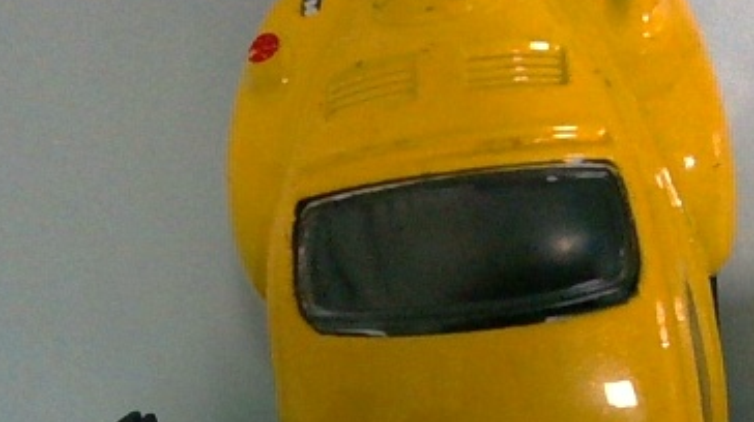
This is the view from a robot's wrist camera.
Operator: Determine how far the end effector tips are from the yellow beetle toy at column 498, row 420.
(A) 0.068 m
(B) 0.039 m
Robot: (B) 0.039 m
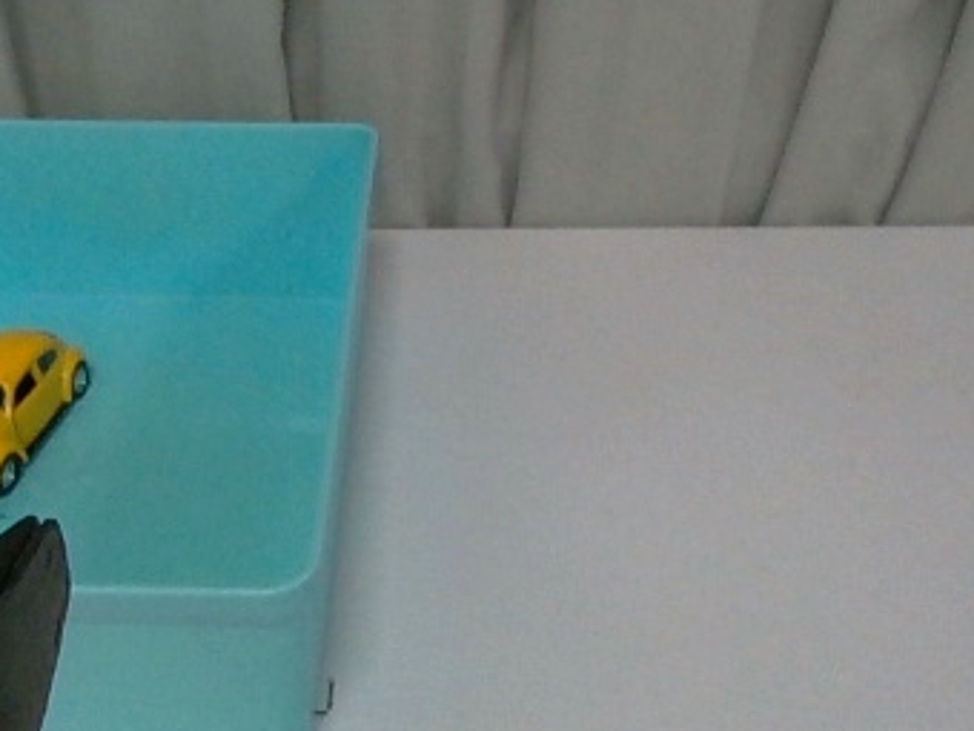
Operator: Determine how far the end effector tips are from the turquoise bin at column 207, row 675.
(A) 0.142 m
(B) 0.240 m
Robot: (B) 0.240 m
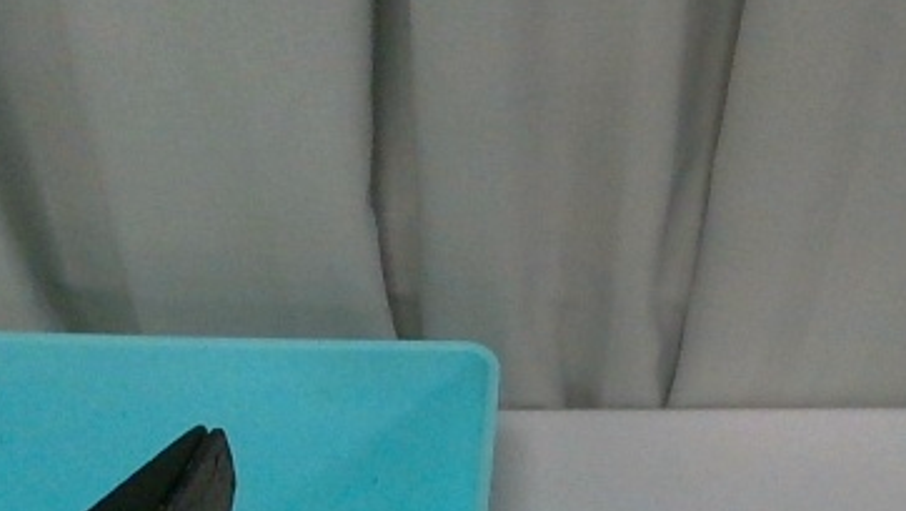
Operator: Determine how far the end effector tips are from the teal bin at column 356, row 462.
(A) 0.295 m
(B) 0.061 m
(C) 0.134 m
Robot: (A) 0.295 m
